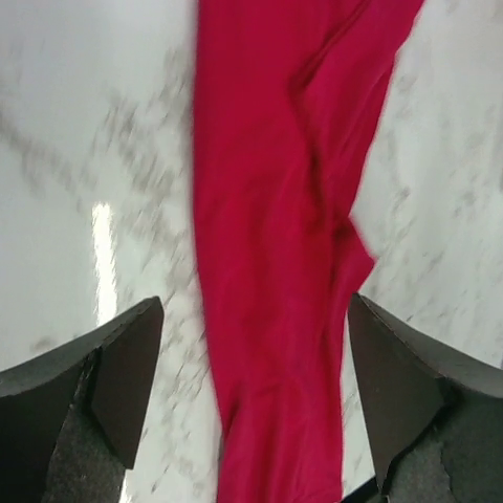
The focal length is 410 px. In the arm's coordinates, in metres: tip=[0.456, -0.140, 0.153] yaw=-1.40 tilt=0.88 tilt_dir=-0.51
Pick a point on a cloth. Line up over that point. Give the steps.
Cloth: pixel (294, 72)
Going straight down, the gripper lands at: (119, 241)
Error right in the picture: about 0.129 m
Error up in the picture: about 0.109 m
Picture right, in the arm's axes = (cos(yaw), sin(yaw)) = (cos(-1.40), sin(-1.40)) = (0.170, -0.985)
Picture up, in the arm's axes = (-sin(yaw), cos(yaw)) = (0.985, 0.170)
Move = error right * picture right + error up * picture up = 0.129 * (0.170, -0.985) + 0.109 * (0.985, 0.170) = (0.129, -0.109) m
Goal = tip + move = (0.456, -0.140) + (0.129, -0.109) = (0.585, -0.249) m
Length of the move = sqrt(0.129^2 + (-0.109)^2) = 0.169 m
Lined up before moving (within 0.02 m)? 0.169 >= 0.02, so no
